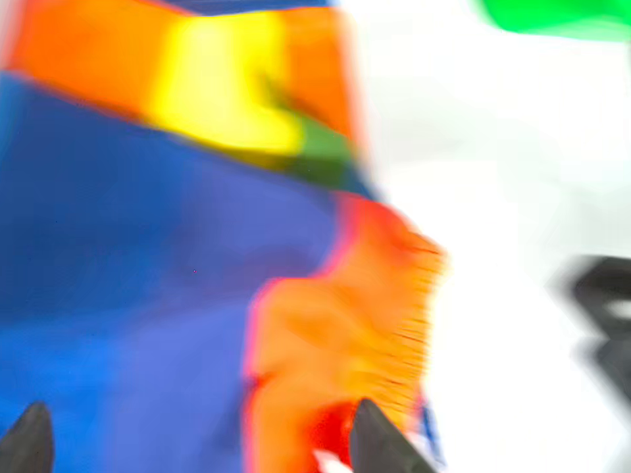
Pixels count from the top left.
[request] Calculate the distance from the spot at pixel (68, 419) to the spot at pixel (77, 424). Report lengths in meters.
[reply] 0.004 m
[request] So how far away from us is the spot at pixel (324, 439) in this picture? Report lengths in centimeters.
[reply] 23.4 cm
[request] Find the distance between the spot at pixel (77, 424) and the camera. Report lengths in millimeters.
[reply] 161 mm
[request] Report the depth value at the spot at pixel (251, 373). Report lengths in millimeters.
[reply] 206 mm
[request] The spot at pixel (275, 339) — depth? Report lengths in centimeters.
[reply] 20.8 cm
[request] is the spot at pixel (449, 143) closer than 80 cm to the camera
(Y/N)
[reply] Y
